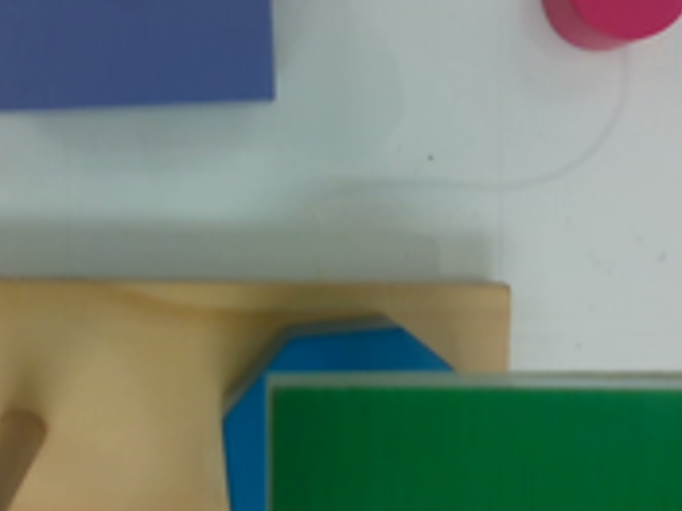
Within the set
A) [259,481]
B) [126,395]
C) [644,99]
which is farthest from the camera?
[644,99]

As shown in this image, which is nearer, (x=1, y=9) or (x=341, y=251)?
(x=1, y=9)

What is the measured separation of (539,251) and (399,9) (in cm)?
8.4

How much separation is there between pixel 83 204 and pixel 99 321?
37 mm

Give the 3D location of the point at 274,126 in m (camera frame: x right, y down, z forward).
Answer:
(-0.020, -0.038, 0.355)

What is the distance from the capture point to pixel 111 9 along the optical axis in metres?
0.321

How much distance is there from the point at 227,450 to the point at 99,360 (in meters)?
0.052

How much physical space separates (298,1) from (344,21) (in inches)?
0.59

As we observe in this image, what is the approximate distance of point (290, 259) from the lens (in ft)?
1.175

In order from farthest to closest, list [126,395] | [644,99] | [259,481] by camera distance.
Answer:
[644,99]
[126,395]
[259,481]

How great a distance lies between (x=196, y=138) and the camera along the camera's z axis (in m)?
0.353

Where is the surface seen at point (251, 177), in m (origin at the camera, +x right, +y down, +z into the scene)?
(-0.027, -0.023, 0.355)

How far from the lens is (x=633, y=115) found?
1.205ft

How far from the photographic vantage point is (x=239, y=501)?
1.016ft

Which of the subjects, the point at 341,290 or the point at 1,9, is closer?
the point at 1,9

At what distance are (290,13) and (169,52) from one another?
1.84 inches

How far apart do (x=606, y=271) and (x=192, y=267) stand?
12.4 cm

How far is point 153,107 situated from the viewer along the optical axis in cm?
32.5

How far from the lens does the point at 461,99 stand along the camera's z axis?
1.185 ft

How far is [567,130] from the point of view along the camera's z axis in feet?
1.198

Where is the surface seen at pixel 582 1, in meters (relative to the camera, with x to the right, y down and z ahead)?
(0.066, -0.070, 0.339)

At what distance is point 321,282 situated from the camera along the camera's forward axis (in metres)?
0.346

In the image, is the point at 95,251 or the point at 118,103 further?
the point at 95,251
